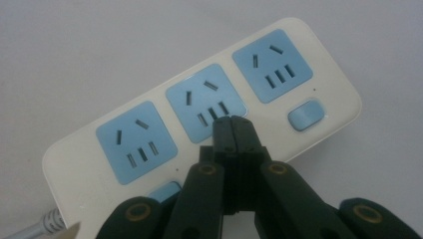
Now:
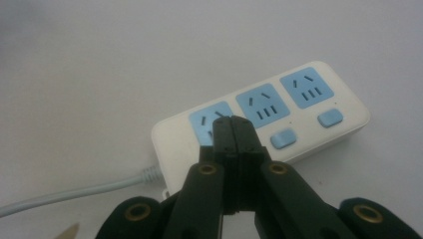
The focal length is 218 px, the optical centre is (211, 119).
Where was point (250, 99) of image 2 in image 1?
[188, 93]
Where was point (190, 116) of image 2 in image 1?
[98, 130]
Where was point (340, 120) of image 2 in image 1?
[321, 118]
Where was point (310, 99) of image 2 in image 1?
[278, 85]
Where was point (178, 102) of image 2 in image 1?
[95, 94]
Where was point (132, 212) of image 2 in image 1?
on the gripper
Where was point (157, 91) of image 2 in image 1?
[63, 79]
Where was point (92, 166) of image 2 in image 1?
out of view
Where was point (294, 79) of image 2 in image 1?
[255, 52]
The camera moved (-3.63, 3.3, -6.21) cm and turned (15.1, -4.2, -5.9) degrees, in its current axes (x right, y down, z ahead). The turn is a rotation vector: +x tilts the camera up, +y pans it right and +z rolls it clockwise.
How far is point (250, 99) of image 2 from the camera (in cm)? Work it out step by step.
Same point in image 1: (188, 93)
Lens distortion: small
With the camera's turn undone = (188, 93) rotated by (-15.1, 4.2, 5.9) degrees = (204, 149)
Shift in y = 149 - 99 = 50 px
Pixels from centre = 149 - 119 = 30 px
Depth = (focal length * move down - pixels from centre * move ahead) / shift = (218 * 3.3 - 30 * (-6.21)) / 50 = (719.4 - (-186.3)) / 50 = 905.7 / 50 = 18.1 cm
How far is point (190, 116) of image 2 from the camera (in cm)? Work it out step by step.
Same point in image 1: (98, 130)
Lens distortion: small
With the camera's turn undone = (98, 130) rotated by (-15.1, 4.2, 5.9) degrees = (110, 177)
Shift in x = 110 - 190 = -80 px
Pixels from centre = 110 - 211 = -101 px
Depth = (focal length * move right - pixels from centre * move ahead) / shift = (218 * (-3.63) - (-101) * (-6.21)) / (-80) = (-791.34 - 627.21) / (-80) = -1418.55 / (-80) = 17.7 cm
